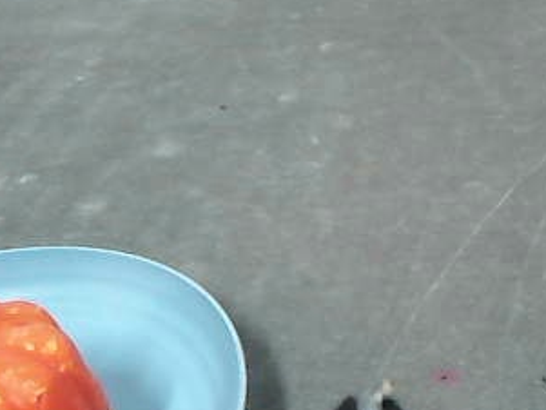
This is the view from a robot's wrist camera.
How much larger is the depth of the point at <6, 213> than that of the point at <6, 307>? 16.0 centimetres behind.
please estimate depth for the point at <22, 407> Depth: 23.5 centimetres.
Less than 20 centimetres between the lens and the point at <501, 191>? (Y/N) N
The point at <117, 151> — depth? That's 47.4 centimetres.
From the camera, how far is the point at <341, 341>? Estimated at 31.4 centimetres.
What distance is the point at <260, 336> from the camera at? Roughly 32.5 centimetres.
